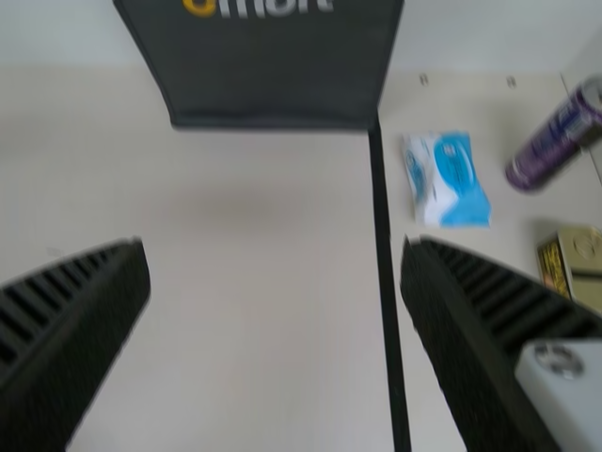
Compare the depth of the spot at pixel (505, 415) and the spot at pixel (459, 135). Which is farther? spot at pixel (459, 135)
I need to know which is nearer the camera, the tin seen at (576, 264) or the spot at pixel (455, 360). spot at pixel (455, 360)
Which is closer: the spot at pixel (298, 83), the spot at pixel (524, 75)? spot at pixel (298, 83)
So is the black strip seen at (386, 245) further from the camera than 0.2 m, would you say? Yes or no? Yes.
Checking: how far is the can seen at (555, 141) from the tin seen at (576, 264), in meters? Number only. 0.141
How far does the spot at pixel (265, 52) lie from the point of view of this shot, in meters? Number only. 0.421
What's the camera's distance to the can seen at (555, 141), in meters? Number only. 0.421
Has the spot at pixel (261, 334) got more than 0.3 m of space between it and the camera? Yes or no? Yes.
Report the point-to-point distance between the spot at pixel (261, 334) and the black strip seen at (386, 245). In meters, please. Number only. 0.186
